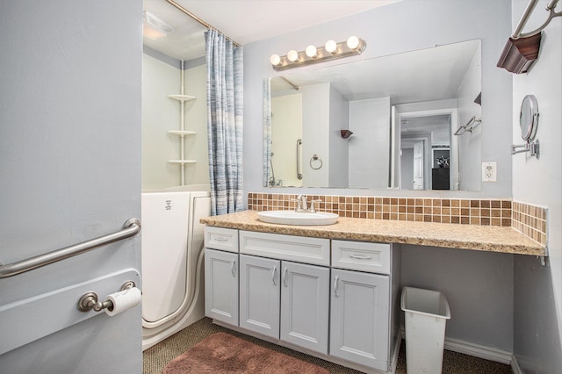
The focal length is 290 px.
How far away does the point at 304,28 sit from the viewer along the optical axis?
2402mm

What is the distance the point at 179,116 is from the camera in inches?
122

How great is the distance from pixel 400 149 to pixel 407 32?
32.1 inches

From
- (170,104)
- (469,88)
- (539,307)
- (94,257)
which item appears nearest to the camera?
(94,257)

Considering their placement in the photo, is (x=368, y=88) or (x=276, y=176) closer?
(x=368, y=88)

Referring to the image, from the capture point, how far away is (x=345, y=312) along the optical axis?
1.62 meters

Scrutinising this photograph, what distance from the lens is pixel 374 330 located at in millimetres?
1554

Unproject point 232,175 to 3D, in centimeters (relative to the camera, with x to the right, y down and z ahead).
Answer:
(-42, -10, 248)

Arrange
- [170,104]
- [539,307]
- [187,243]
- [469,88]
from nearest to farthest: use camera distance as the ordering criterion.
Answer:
[539,307] < [469,88] < [187,243] < [170,104]

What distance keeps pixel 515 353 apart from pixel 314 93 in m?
2.16

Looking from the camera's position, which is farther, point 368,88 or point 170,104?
point 170,104

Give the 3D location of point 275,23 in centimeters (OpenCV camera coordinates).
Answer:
(-5, -132, 234)

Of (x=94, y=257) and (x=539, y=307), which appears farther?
(x=539, y=307)

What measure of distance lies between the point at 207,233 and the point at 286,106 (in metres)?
1.24

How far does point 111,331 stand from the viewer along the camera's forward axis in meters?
0.90

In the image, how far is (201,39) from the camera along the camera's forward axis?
2.67m

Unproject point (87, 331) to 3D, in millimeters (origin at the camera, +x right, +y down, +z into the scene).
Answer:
(-557, 416, 832)

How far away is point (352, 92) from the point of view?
7.23 ft

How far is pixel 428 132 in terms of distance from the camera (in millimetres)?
1974

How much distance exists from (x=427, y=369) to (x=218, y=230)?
150cm

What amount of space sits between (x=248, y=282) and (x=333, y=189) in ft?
3.15

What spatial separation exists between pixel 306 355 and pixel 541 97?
6.10 ft

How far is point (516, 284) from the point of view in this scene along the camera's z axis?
1702 mm
